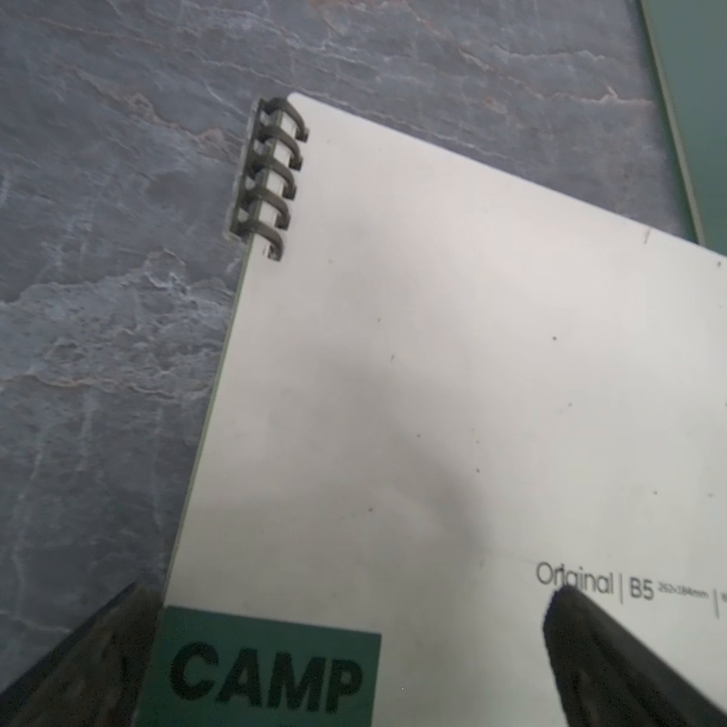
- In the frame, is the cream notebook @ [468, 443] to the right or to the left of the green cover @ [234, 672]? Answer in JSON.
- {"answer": "right"}
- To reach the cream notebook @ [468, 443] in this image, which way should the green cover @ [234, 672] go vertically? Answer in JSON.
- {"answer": "up"}
